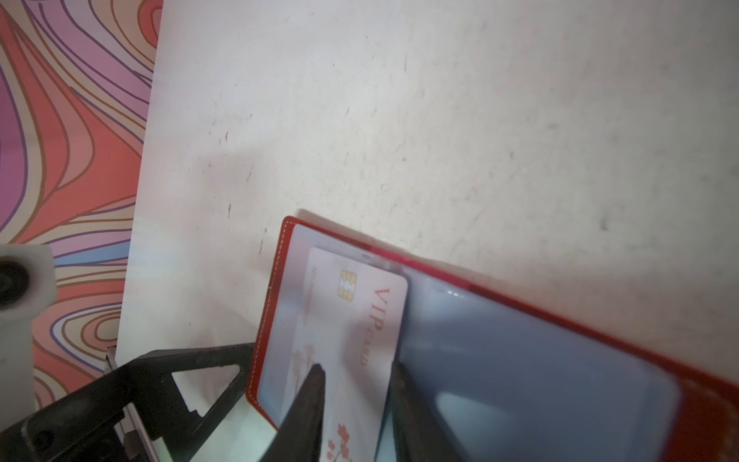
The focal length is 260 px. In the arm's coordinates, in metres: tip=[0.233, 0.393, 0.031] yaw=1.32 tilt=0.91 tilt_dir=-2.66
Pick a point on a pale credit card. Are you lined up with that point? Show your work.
Pale credit card: pixel (347, 329)
Where the gripper would land if it went straight down: (367, 370)
Error right in the image: about -0.010 m
Error up in the image: about 0.013 m
Image right, in the arm's axes = (cos(yaw), sin(yaw)) = (cos(1.32), sin(1.32)) = (0.248, 0.969)
Image up, in the arm's axes = (-sin(yaw), cos(yaw)) = (-0.969, 0.248)
Move = error right * image right + error up * image up = -0.010 * (0.248, 0.969) + 0.013 * (-0.969, 0.248) = (-0.015, -0.006) m
Goal = tip + move = (0.233, 0.393) + (-0.015, -0.006) = (0.218, 0.387) m
Distance to move = sqrt((-0.015)^2 + (-0.006)^2) = 0.016 m
Lined up (within 0.02 m)? 0.016 < 0.02, so yes
